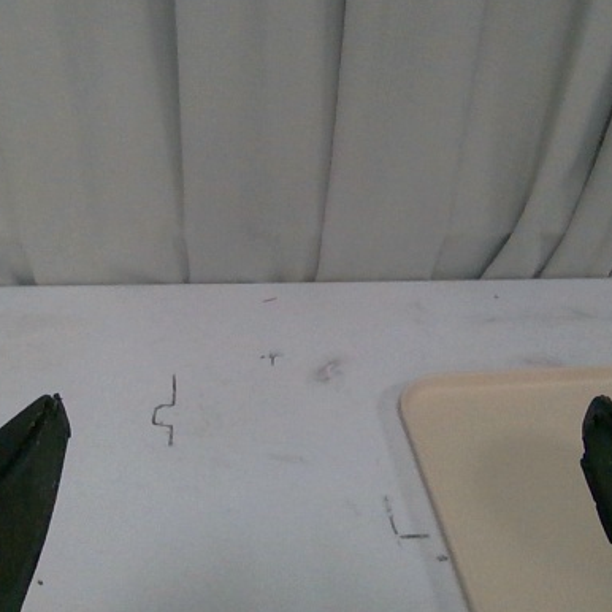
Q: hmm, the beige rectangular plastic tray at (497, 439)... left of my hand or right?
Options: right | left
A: right
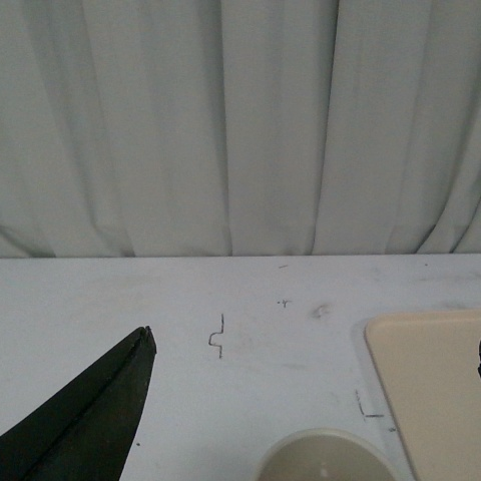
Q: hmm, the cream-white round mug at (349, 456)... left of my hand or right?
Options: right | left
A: right
